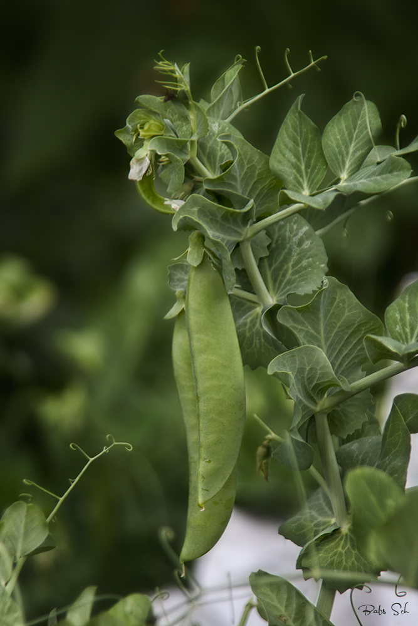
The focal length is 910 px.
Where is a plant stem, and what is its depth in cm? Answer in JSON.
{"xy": [330, 469], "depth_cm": 29.7}
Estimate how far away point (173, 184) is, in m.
0.29
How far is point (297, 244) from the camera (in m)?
0.31
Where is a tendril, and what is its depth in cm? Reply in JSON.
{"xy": [259, 67], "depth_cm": 32.6}
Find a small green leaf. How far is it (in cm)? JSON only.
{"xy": [298, 152], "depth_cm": 30.5}
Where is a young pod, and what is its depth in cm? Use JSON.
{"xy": [225, 498], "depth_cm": 29.1}
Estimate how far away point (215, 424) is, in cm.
28.2
